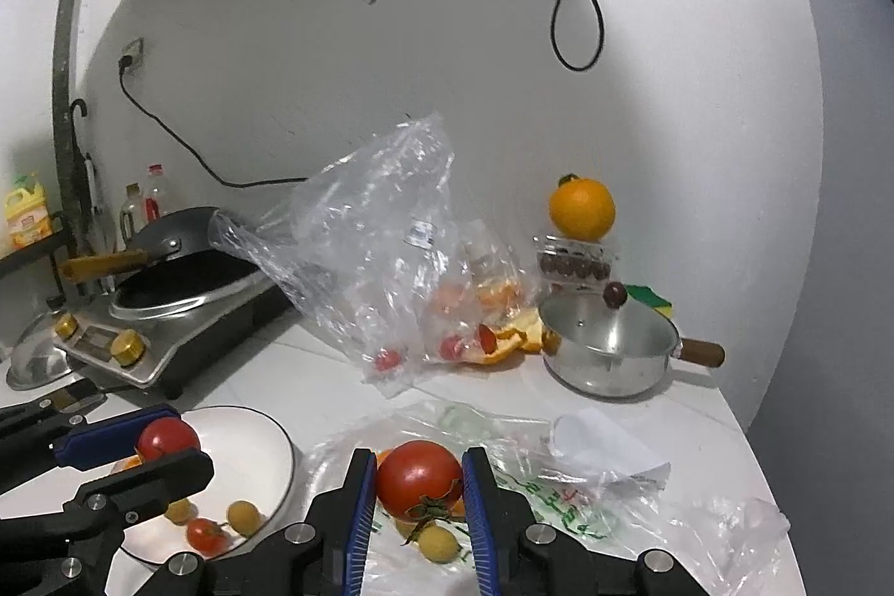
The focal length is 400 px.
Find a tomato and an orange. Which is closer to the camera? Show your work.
Tomato: at (418, 478), depth ~ 10.9 cm
Orange: at (582, 209), depth ~ 46.9 cm
Comparison: 10.9 < 46.9
Closer: tomato
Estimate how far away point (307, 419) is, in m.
0.38
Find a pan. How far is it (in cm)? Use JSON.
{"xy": [592, 354], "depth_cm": 36.6}
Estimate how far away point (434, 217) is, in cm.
41.4
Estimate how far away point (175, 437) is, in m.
0.13
